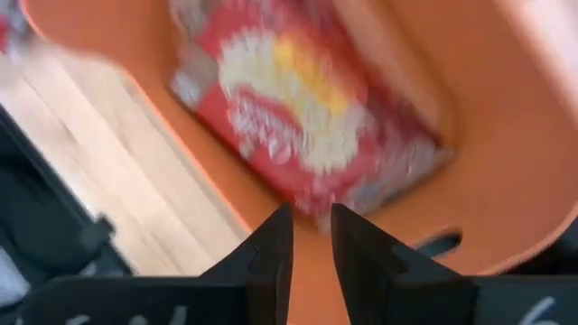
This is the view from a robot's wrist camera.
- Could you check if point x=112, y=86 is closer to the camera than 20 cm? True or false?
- false
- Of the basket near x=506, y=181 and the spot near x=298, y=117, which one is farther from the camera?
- the spot near x=298, y=117
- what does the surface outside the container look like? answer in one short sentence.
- it's a pale, light wood-like surface.
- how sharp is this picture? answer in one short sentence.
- it's quite blurry, so the printing on the package can't be read.
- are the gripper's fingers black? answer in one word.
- yes
